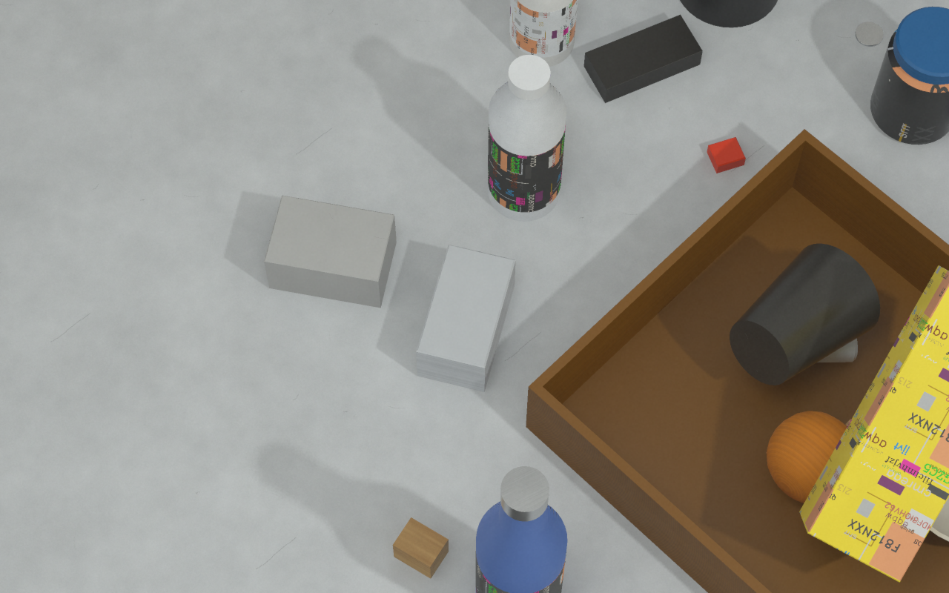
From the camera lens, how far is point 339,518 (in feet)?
4.93

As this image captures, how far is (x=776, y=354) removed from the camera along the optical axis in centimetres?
145.6

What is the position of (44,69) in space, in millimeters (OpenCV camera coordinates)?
(-348, -184, 1671)

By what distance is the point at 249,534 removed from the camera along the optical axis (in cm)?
149.7

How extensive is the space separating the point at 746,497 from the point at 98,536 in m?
0.47

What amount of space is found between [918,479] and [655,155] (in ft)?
1.27

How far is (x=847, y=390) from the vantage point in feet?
5.07

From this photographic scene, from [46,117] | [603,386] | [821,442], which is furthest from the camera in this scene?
[46,117]

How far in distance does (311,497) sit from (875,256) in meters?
0.47

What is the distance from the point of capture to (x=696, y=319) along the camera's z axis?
157.0cm

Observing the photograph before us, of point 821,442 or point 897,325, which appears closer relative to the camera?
point 821,442

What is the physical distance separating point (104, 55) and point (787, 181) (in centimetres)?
55.9

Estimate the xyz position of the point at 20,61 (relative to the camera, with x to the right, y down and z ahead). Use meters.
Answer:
(-0.369, -0.191, 1.674)

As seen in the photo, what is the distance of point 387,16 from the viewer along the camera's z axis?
169.4 cm

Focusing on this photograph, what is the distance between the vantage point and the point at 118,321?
1.57 m

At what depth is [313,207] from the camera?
5.124 feet

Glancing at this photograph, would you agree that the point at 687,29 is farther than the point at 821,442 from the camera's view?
Yes
